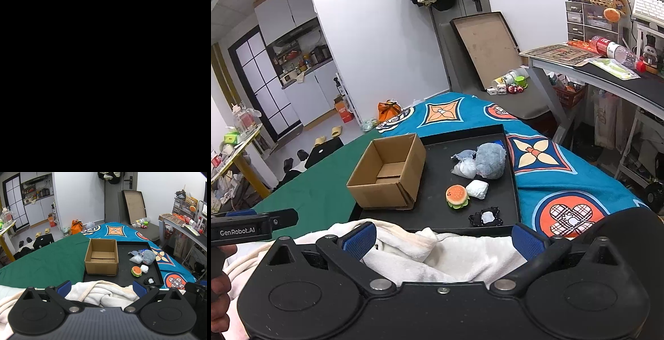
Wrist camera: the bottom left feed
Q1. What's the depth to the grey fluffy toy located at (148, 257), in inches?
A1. It's 18.8 inches away.

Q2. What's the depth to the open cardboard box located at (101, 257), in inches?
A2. It's 22.2 inches away.

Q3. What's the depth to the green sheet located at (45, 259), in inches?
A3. It's 22.9 inches away.

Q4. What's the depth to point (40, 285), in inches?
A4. It's 17.3 inches away.

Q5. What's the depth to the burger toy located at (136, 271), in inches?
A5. It's 17.9 inches away.

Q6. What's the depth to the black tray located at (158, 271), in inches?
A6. It's 18.1 inches away.

